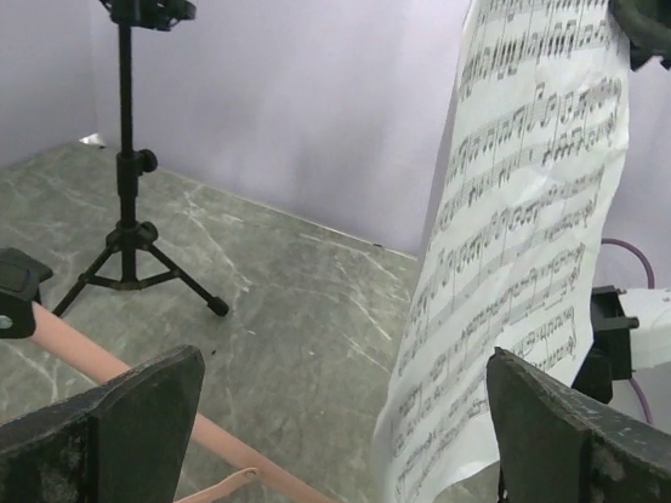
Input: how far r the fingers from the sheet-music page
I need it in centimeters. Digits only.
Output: 13.7
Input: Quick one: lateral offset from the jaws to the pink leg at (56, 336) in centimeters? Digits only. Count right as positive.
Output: -11.6
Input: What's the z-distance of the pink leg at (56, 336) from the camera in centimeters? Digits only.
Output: 20.7
